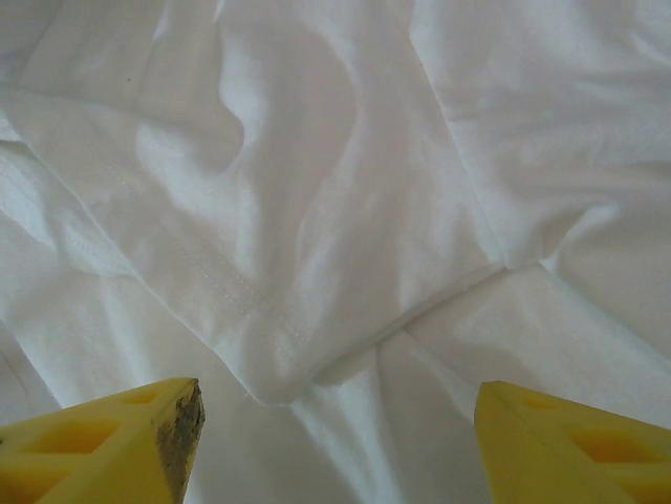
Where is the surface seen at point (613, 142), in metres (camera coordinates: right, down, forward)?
(0.086, -0.034, 0.125)

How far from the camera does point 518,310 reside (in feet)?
0.397

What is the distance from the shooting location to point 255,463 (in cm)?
12.8

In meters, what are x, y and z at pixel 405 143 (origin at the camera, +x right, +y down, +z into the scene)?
(0.024, -0.036, 0.137)

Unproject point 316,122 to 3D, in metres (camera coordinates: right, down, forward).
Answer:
(-0.006, -0.045, 0.144)

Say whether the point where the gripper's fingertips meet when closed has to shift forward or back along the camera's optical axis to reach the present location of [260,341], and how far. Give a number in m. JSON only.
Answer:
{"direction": "forward", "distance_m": 0.032}

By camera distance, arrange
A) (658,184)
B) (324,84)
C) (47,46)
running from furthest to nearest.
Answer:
(47,46) → (324,84) → (658,184)

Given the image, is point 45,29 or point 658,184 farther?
point 45,29

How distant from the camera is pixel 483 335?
12.2 centimetres

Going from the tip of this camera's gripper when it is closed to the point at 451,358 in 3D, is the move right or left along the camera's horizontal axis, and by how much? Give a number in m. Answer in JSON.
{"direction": "right", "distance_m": 0.034}

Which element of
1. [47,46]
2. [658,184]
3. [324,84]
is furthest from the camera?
[47,46]

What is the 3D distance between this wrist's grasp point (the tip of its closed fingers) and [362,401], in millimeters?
34

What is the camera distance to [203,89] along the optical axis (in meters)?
0.155

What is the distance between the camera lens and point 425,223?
0.428ft

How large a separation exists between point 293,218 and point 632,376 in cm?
10.9

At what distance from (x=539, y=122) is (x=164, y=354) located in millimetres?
144

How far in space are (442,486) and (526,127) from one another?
0.112 meters

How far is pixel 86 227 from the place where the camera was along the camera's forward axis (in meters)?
0.149

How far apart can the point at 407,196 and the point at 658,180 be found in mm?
74

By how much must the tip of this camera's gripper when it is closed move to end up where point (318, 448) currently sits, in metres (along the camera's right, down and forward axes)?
(-0.006, 0.026, 0.031)

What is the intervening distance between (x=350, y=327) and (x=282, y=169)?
0.188 feet

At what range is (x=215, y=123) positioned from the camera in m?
0.150

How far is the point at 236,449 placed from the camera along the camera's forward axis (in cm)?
12.9

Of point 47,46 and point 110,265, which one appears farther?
point 47,46

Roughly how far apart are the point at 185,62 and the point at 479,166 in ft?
0.385

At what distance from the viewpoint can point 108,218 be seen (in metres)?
0.145

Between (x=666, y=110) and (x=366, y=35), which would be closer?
(x=666, y=110)
